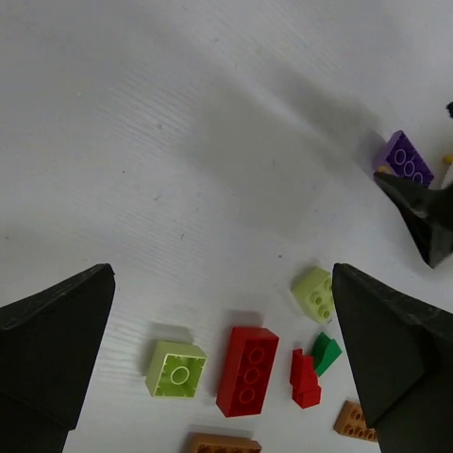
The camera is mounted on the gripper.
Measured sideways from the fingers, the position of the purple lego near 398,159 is 14.6 cm to the right.
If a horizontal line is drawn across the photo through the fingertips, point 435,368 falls below it.
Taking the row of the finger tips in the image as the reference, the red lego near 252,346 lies below it.
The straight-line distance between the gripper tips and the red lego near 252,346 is 14.4 cm.
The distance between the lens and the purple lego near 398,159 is 31.4 cm.
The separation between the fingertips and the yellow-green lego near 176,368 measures 12.7 cm.
